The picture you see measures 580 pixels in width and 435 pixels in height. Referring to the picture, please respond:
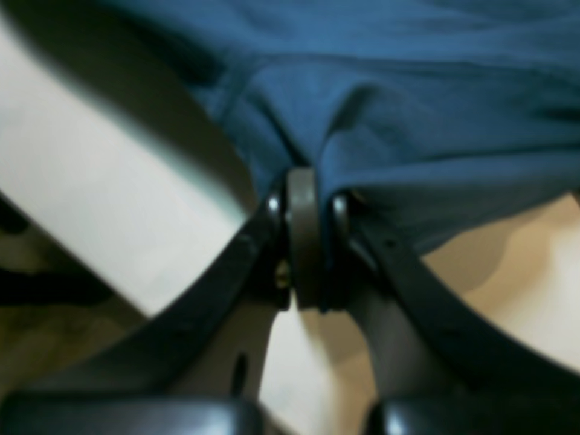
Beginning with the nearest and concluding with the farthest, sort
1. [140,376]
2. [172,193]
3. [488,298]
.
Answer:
[140,376] → [488,298] → [172,193]

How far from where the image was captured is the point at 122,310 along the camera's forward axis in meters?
1.101

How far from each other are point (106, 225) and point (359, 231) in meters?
0.218

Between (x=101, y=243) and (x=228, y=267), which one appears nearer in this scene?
(x=228, y=267)

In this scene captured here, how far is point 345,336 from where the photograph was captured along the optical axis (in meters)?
0.198

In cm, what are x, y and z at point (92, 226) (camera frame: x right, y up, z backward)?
(-14.1, -0.7, -25.1)

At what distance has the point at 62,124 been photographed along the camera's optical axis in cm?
26.6

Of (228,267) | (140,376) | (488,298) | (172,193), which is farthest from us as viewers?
(172,193)

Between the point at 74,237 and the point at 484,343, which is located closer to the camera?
the point at 484,343

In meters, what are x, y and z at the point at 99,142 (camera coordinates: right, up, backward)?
(-0.140, 0.055, -0.257)

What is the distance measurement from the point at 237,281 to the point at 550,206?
198mm

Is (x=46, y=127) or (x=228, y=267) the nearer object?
(x=228, y=267)

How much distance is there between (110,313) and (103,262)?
1005 mm

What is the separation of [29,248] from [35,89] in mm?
1138

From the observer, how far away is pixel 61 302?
1.065m

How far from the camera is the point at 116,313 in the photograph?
3.621 feet

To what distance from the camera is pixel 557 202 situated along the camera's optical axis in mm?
181

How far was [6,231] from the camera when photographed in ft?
3.829

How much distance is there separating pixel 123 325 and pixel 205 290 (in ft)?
3.890

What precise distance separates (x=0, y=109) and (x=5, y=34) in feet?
0.210

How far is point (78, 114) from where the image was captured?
0.264 metres

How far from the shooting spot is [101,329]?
1104 mm

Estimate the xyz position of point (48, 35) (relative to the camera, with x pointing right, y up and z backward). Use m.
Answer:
(-0.191, 0.145, -0.278)
